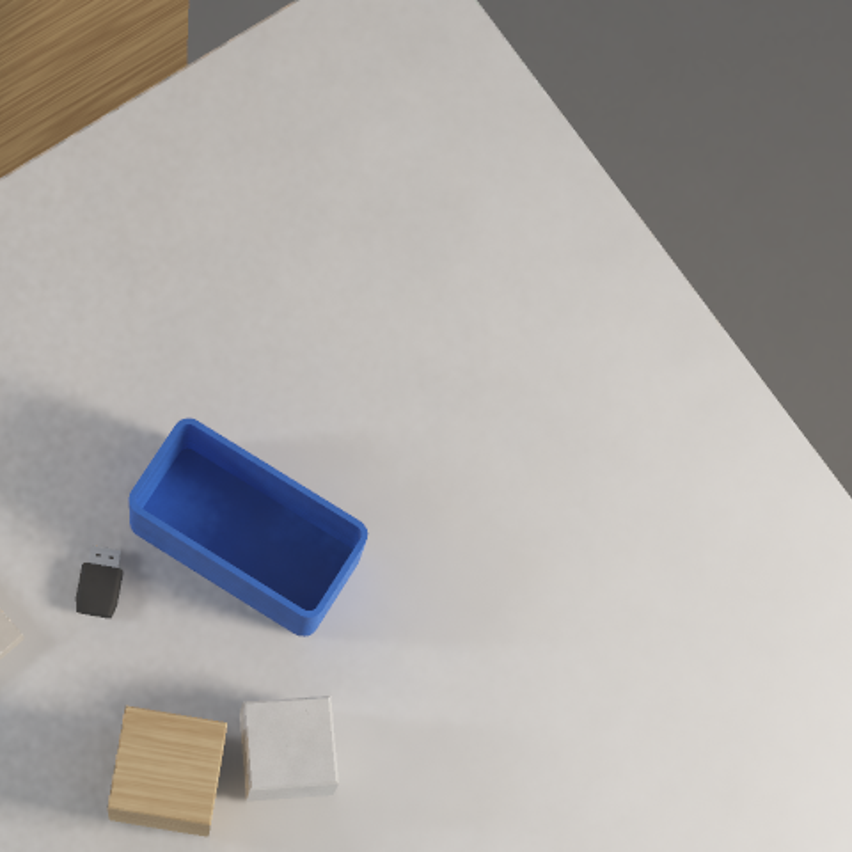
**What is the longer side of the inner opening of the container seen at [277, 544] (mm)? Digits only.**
97

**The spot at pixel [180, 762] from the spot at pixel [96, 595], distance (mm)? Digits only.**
98

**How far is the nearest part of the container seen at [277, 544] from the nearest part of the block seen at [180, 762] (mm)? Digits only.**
59

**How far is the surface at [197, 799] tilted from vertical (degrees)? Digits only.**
90

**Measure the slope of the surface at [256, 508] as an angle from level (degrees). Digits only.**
0

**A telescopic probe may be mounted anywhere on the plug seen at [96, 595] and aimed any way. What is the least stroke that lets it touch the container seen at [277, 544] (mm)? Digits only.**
12

